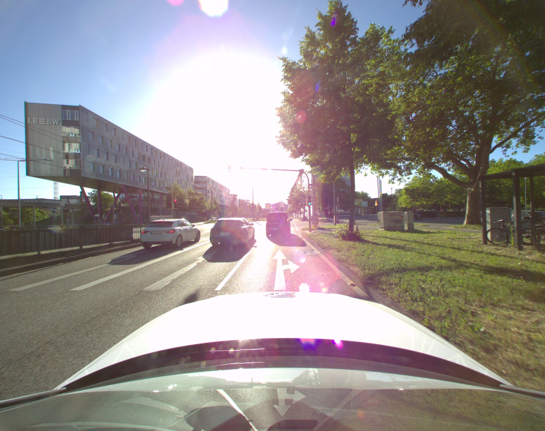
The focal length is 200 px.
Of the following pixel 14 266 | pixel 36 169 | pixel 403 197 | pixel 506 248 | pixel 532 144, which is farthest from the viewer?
pixel 403 197

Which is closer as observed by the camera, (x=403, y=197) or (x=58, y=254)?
(x=58, y=254)

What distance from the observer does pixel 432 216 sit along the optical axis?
133ft

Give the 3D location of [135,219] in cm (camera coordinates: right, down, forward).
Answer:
(-4414, 162, 6395)

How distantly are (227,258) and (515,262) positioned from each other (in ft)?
26.3

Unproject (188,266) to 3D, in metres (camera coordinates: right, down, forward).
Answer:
(-2.71, 1.59, 6.30)

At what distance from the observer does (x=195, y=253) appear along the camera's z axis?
8.46m

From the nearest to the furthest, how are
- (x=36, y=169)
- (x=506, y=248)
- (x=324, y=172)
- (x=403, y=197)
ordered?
1. (x=506, y=248)
2. (x=324, y=172)
3. (x=36, y=169)
4. (x=403, y=197)

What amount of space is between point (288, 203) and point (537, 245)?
202ft

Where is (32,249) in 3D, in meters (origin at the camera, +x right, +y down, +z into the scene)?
(-8.00, 1.13, 6.70)

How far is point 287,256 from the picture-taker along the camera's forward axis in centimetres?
747

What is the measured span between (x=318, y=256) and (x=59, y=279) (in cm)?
742

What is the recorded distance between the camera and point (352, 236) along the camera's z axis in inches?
417

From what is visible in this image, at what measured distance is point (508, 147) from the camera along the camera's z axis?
60.7 ft

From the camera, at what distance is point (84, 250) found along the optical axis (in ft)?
27.1

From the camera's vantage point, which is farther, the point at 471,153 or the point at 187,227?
the point at 471,153

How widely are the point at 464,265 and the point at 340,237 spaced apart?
6213mm

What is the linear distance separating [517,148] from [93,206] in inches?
4042

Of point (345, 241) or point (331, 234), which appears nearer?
point (345, 241)

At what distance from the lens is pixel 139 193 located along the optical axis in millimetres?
66277

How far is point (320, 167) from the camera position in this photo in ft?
44.0

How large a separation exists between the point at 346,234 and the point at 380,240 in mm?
1633

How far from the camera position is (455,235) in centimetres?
1018
